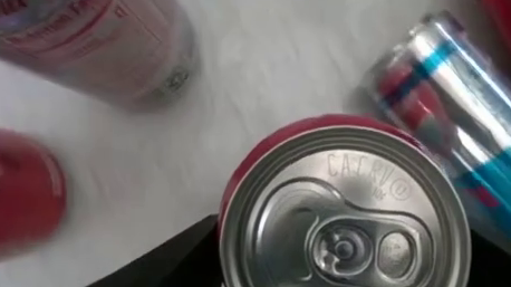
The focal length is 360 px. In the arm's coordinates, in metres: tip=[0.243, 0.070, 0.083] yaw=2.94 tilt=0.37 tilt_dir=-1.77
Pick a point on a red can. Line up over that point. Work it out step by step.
Red can: pixel (8, 177)
Spot straight below the gripper: (343, 234)
Gap right in the image ≈ -0.132 m
Gap up in the image ≈ 0.016 m
Image right, in the arm's axes = (cos(yaw), sin(yaw)) = (cos(2.94), sin(2.94)) = (-0.980, 0.200)
Image up, in the arm's axes = (-sin(yaw), cos(yaw)) = (-0.200, -0.980)
Move = gap right × image right + gap up × image up = -0.132 × (-0.980, 0.200) + 0.016 × (-0.200, -0.980) = (0.126, -0.042) m
Goal = tip + move = (0.243, 0.070) + (0.126, -0.042) = (0.369, 0.028) m
Distance to move = √(0.126² + (-0.042)²) = 0.133 m
Lined up already (within 0.02 m)? 0.133 ≥ 0.02, so no
